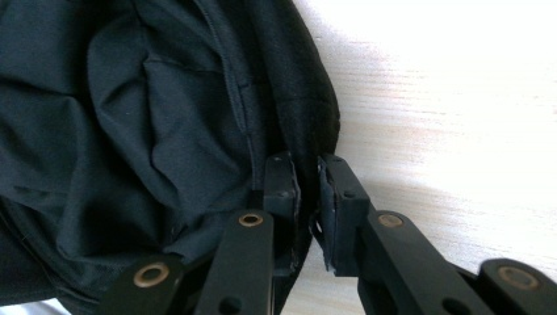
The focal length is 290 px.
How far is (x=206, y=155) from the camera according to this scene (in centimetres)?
15.1

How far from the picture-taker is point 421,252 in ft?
0.197

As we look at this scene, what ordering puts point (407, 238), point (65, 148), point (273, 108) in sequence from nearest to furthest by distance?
point (407, 238), point (273, 108), point (65, 148)

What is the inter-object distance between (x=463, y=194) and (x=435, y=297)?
10.0 cm

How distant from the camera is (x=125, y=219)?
178mm

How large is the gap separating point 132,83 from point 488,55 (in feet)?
0.577

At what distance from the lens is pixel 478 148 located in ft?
0.408

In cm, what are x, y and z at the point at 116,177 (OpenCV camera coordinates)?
(-9.9, 1.3, 17.4)

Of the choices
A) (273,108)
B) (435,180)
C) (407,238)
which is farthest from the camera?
(435,180)

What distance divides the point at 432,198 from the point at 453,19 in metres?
0.079

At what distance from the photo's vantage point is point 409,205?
140 mm

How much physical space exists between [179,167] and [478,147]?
0.480 ft

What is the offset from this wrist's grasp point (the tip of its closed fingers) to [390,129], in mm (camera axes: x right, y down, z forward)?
(44, -20, 22)

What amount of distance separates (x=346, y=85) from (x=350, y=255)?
0.085 meters

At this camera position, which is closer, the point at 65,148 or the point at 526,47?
the point at 526,47

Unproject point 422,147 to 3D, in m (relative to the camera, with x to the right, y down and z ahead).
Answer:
(0.067, -0.004, 0.132)

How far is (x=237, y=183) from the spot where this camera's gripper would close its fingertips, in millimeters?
50

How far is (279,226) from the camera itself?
7.8 cm

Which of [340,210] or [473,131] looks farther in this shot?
[473,131]

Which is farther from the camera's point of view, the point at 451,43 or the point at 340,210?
the point at 451,43

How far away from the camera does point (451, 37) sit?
119mm

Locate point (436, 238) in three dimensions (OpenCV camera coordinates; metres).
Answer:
(0.078, 0.040, 0.139)

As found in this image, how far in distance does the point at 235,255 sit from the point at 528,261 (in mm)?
143

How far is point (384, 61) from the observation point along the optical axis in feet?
0.423

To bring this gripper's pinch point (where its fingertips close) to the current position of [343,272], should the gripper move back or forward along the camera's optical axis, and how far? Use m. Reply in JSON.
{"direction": "back", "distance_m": 0.031}

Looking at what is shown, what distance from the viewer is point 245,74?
10.2cm

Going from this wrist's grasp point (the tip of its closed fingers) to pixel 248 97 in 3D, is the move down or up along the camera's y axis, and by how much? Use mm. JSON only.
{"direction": "up", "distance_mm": 28}
